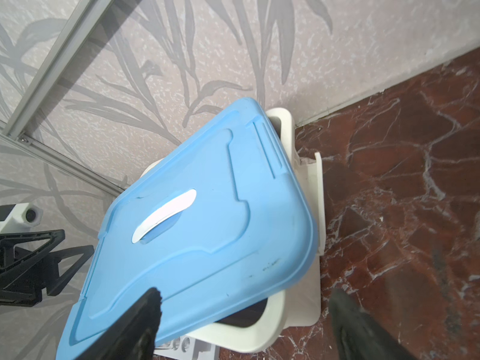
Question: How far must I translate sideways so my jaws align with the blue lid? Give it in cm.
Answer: left: 1

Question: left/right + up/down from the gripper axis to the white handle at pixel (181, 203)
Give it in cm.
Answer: left: 7, down: 5

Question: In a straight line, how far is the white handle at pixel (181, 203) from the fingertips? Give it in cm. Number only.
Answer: 18

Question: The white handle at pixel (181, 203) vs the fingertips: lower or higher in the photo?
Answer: higher

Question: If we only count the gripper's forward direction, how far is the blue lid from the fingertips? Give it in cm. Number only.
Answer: 7

